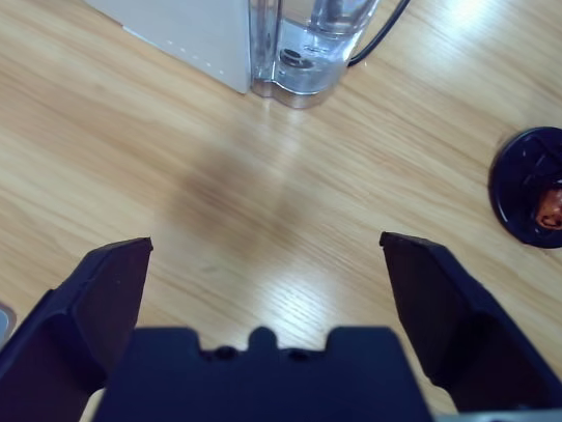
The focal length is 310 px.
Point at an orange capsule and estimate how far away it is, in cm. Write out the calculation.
Position in the image: (551, 215)
Edge pixels: (554, 189), (554, 229)
Apparent span = 229 - 189 = 40 px
Physical span ≈ 3.3 cm
Depth = focal length * physical span / apparent span = 310 * 3.3 / 40 = 25.6 cm
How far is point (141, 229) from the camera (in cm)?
27.5
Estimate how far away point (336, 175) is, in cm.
27.8
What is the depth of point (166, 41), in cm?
25.5
